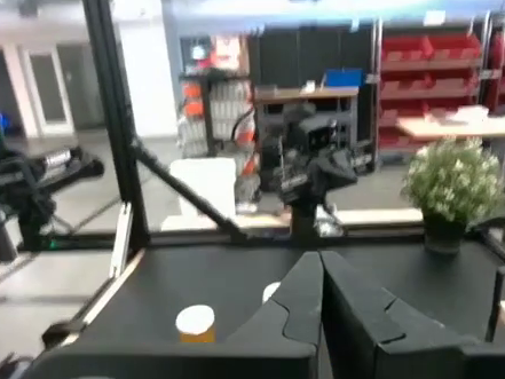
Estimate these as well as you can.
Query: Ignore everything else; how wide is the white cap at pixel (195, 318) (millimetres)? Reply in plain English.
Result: From the image, the width of the white cap at pixel (195, 318) is estimated at 46mm.
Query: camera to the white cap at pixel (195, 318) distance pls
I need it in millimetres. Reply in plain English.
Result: From the viewpoint of this photo, the white cap at pixel (195, 318) is 460mm away.
